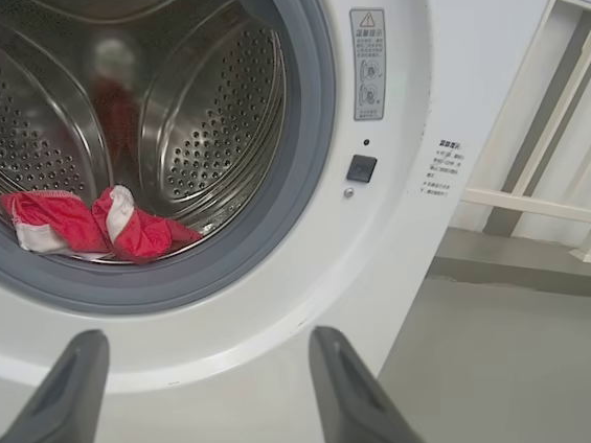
Query: distance camera pixel column 573, row 386
Result: Approximately 114.1 centimetres.
Query: What is the depth value of pixel column 582, row 417?
Result: Approximately 104.0 centimetres.
Query: Need to know the nearer one: pixel column 475, row 77 or pixel column 469, row 393.
Result: Pixel column 475, row 77.
Query: how far apart pixel column 475, row 77 and pixel column 442, row 380
Result: Approximately 74.6 centimetres.
Query: Compute the depth of pixel column 156, row 322 in camera coordinates.
Result: Approximately 45.3 centimetres.
Query: Of pixel column 442, row 380 and pixel column 220, row 80, which lies nearer to the camera?
Result: Pixel column 220, row 80.
Query: Checking: how far is pixel column 220, row 80 from pixel column 156, row 322?
Result: Approximately 35.3 centimetres.
